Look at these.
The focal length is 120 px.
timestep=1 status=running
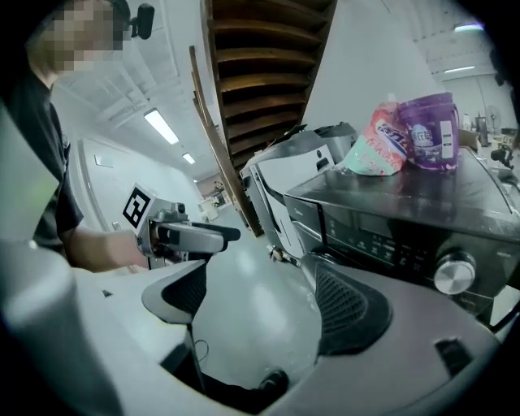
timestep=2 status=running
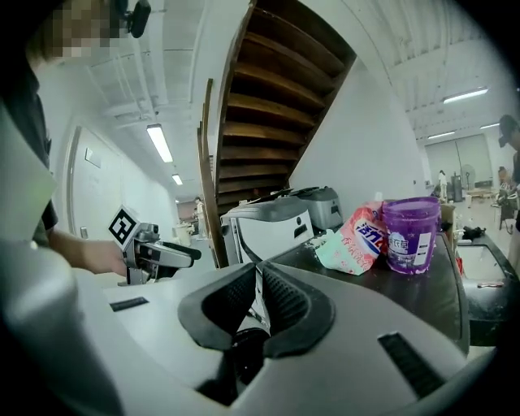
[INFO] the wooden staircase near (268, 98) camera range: 1007 mm.
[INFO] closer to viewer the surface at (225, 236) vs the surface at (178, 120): The surface at (225, 236).
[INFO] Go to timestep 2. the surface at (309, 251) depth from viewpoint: 467 mm.
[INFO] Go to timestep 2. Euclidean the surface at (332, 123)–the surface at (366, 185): 839 mm.
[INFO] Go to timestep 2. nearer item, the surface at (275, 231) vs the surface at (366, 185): The surface at (275, 231).
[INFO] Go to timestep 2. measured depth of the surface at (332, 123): 1215 mm.
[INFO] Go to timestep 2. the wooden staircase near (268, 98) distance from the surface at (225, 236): 1393 mm.
